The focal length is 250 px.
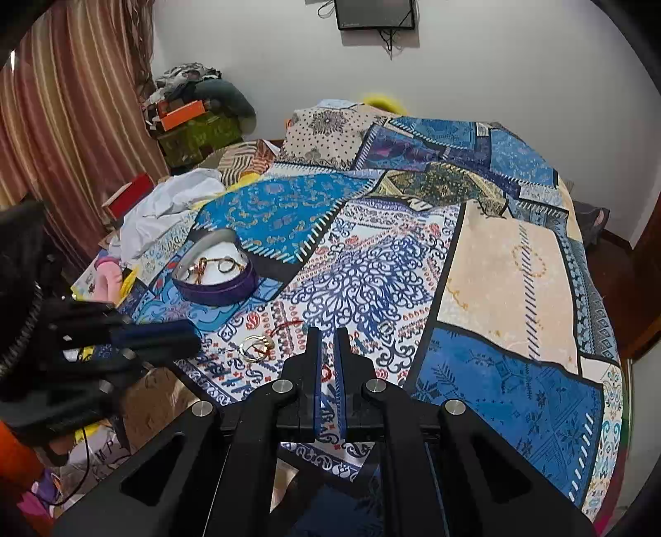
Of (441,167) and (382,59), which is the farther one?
(382,59)

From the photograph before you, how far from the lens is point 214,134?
1.402 meters

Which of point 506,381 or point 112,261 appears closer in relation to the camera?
point 506,381

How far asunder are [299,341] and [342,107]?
0.703 meters

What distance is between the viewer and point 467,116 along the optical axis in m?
1.032

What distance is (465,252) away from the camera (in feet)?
0.766

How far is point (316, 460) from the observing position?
110mm

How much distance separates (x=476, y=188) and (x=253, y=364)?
0.457 metres

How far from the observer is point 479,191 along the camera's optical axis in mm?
387

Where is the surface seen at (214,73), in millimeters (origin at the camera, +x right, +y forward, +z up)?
(-720, 1204, 1336)

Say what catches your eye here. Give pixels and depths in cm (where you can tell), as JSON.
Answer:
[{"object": "small silver ring", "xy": [386, 329]}, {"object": "patchwork bedspread", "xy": [496, 269], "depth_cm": 22.8}, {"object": "striped curtain", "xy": [62, 124]}]

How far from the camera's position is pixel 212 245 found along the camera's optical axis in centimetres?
31.6

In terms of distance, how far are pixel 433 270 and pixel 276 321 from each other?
0.486ft

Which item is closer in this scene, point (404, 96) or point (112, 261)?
point (112, 261)

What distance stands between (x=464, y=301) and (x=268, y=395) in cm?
18.9

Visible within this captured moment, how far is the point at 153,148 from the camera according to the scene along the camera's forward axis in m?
1.377

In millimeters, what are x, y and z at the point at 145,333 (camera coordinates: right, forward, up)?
(-108, 126, -37)

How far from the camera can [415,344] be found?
0.172 m
